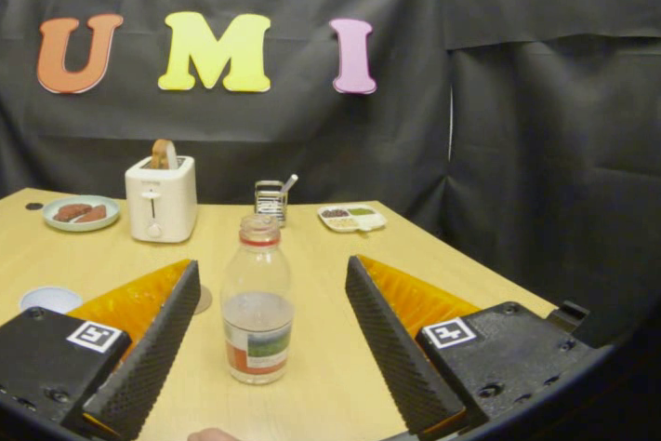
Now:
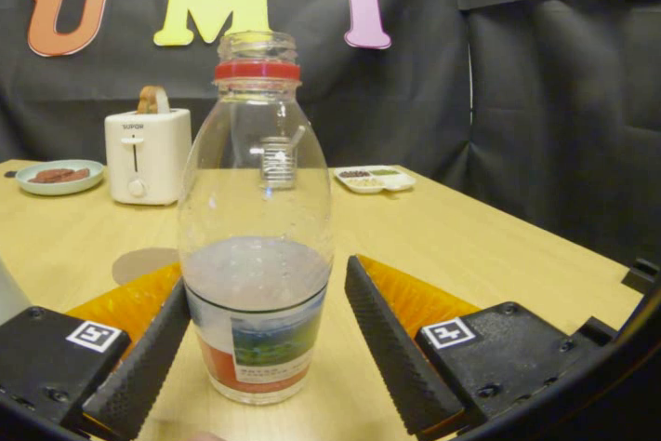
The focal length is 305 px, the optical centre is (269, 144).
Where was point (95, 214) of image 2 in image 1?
[117, 251]
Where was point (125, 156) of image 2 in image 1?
[143, 206]
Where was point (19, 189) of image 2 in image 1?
[45, 224]
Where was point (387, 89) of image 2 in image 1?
[370, 130]
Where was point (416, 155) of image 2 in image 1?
[395, 191]
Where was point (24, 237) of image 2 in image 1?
[64, 273]
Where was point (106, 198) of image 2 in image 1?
[125, 235]
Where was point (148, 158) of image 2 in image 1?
[163, 207]
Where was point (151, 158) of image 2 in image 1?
[166, 207]
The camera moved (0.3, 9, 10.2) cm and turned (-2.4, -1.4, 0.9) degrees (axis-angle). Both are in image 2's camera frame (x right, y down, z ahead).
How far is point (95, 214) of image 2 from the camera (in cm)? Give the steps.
Match in image 1: (117, 251)
Lens distortion: too large to triangulate
Depth ~ 39.8 cm
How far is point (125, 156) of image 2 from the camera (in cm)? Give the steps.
Match in image 1: (143, 206)
Lens distortion: too large to triangulate
Depth ~ 43.0 cm
